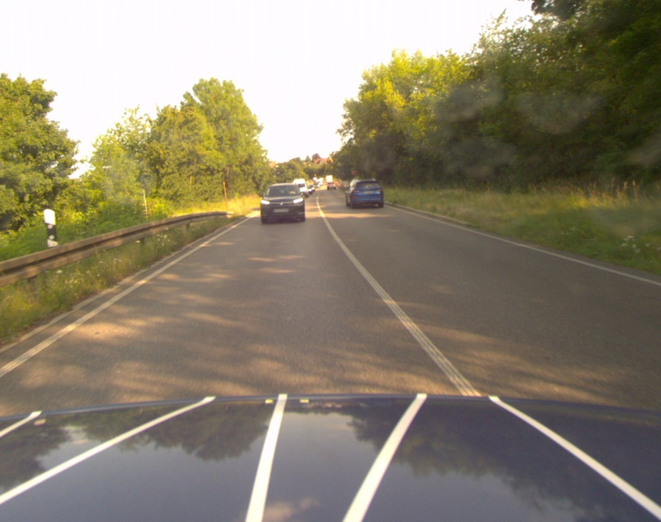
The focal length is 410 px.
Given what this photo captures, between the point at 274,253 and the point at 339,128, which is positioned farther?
the point at 339,128

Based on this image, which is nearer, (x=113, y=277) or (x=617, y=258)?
(x=113, y=277)

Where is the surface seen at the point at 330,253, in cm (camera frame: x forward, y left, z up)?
(986, 7, 21)

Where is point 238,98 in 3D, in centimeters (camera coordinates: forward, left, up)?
(4441, 1071, 1872)

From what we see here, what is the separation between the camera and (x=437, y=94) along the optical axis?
35027mm

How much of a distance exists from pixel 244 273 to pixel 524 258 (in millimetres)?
5765

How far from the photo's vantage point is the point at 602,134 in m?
23.4

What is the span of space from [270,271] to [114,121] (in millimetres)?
33373

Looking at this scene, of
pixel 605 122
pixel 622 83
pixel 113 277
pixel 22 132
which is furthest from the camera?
pixel 605 122

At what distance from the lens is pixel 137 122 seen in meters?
32.7

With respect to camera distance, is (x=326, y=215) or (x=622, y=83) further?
(x=326, y=215)

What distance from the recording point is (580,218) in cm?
1204

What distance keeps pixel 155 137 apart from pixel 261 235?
21933 millimetres

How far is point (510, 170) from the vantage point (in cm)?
3047

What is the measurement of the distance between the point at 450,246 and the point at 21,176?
17.0m

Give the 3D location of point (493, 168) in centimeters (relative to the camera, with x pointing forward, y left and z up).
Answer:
(3298, -1253, 731)

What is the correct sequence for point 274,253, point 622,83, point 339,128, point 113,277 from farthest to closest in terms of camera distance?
point 339,128 > point 622,83 > point 274,253 > point 113,277

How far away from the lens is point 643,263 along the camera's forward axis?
801 centimetres

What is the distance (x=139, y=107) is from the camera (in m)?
33.4

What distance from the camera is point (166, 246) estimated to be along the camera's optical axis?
891 centimetres

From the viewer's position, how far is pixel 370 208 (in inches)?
975

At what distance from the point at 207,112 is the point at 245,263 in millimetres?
41389

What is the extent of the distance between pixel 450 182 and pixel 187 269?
116 feet
